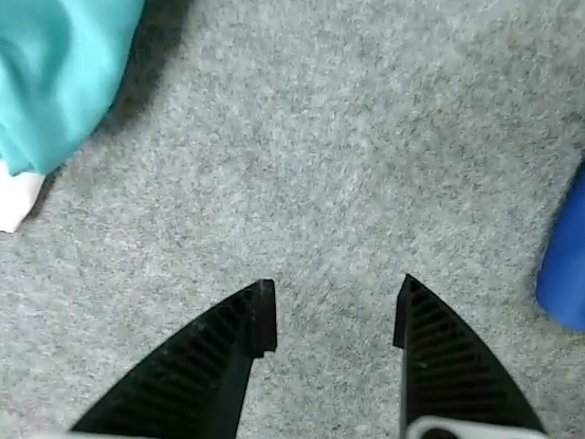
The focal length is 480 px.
depth of the spot at pixel (34, 325)
In cm, please. Write numbers in words. Twenty-three centimetres
Please tell me the depth of the spot at pixel (89, 234) as seen from the camera. In cm, please. Write numbers in words. Twenty-one centimetres
Find the depth of the spot at pixel (439, 11). In cm, please. Write numbers in words. Seventeen centimetres
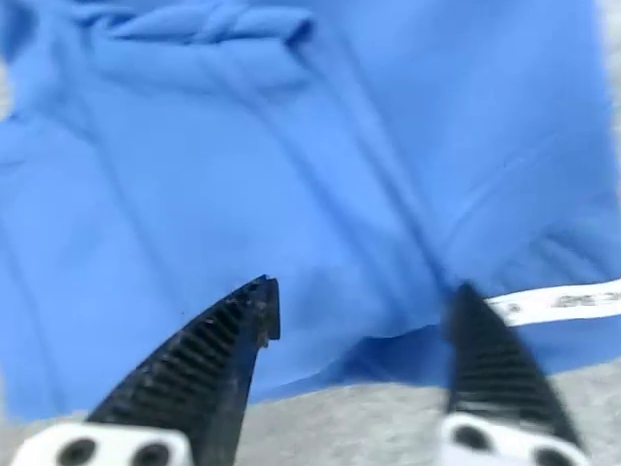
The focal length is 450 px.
depth of the spot at pixel (420, 438)
In cm, please. Write numbers in words. Twenty centimetres
Please tell me the depth of the spot at pixel (367, 397) as seen from the camera. In cm, please. Write numbers in words. Nineteen centimetres
Find the depth of the spot at pixel (226, 176). In cm, please. Write numbers in words. Fourteen centimetres
